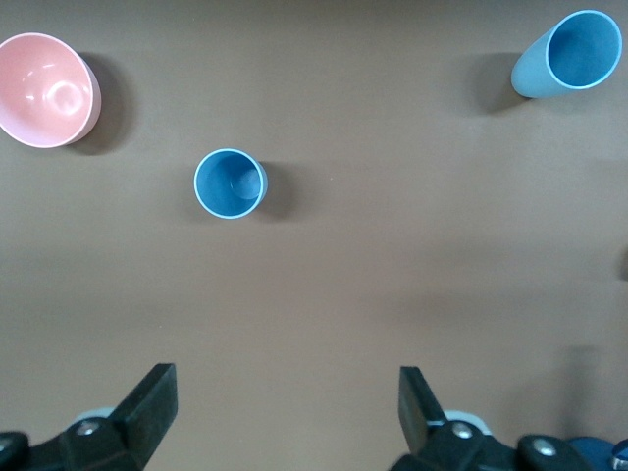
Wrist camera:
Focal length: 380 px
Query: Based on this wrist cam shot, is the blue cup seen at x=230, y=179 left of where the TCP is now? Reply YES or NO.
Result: YES
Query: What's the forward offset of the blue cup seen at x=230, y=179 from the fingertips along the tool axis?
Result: 14.8 in
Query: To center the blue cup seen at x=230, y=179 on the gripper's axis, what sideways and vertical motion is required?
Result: left: 4.1 in, then up: 3.8 in
